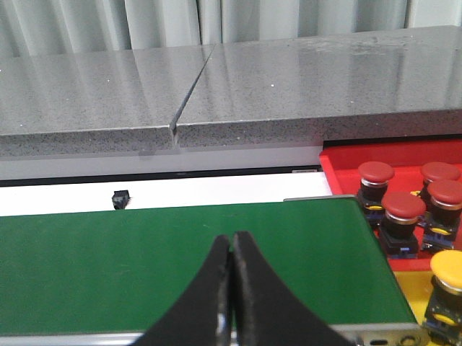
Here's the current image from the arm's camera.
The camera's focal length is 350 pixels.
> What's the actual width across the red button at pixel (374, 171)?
Probably around 3.6 cm.
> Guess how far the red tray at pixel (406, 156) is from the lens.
It's about 53.1 cm away.
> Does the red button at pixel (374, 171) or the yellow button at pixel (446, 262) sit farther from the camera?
The red button, I'd say.
